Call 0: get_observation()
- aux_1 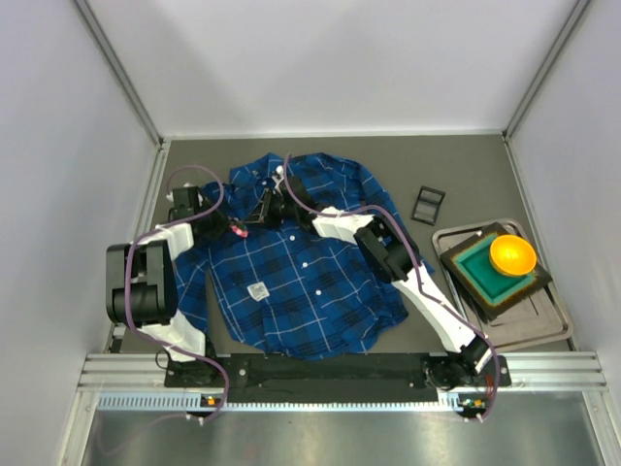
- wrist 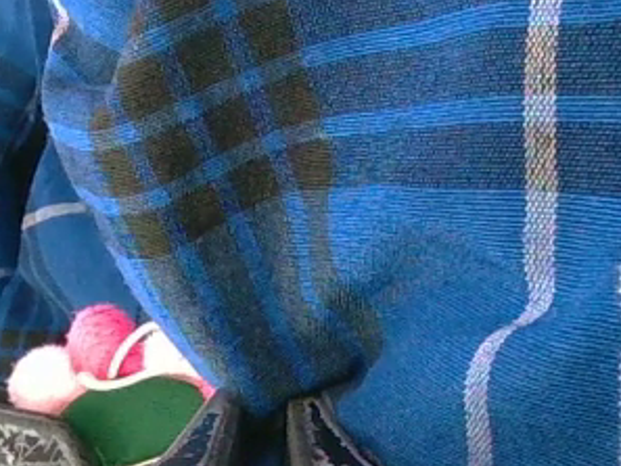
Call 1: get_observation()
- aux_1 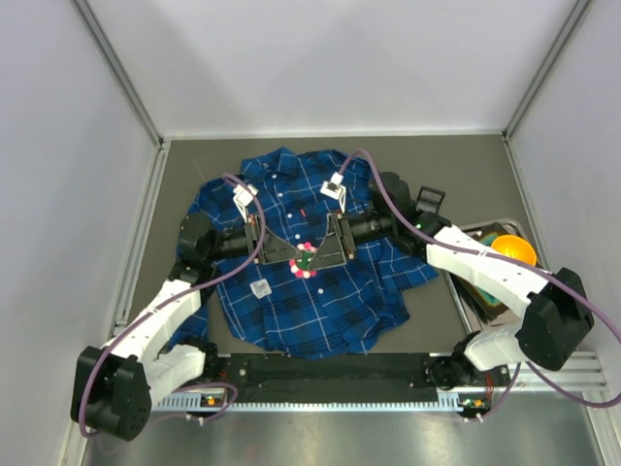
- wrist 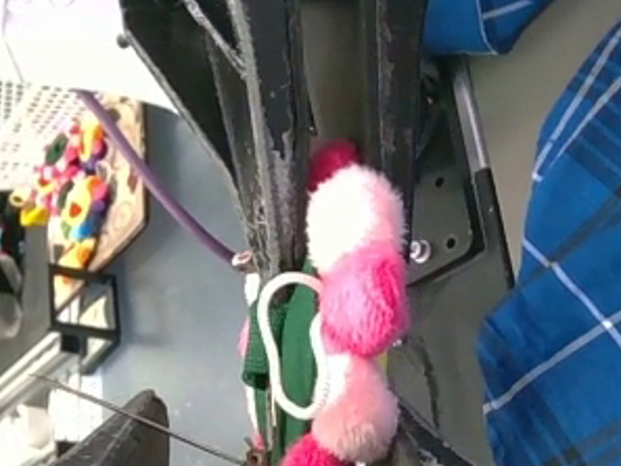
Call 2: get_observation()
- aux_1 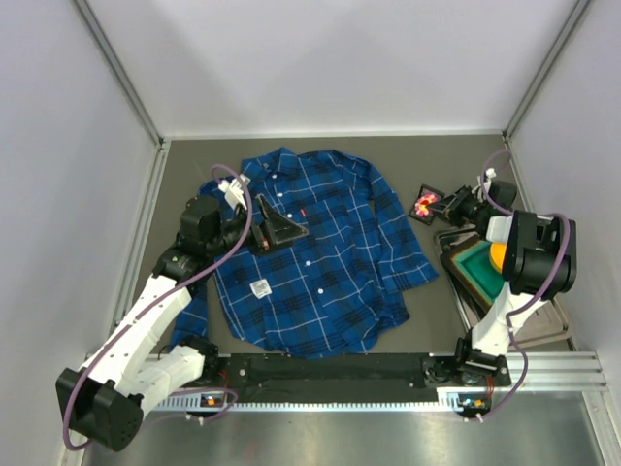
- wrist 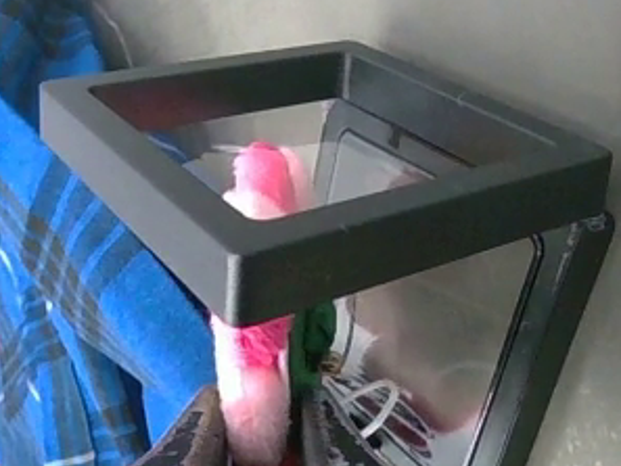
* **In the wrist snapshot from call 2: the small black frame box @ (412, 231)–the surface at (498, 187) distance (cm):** 1.6
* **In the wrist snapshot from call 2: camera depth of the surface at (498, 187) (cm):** 12.1
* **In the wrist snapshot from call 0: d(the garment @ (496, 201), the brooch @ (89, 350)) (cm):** 8.7
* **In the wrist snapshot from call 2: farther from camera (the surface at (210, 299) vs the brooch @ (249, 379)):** brooch @ (249, 379)
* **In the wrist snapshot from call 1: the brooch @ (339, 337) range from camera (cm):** 11.2
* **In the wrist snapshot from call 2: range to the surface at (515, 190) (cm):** 12.3
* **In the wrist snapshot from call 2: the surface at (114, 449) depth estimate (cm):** 32.2
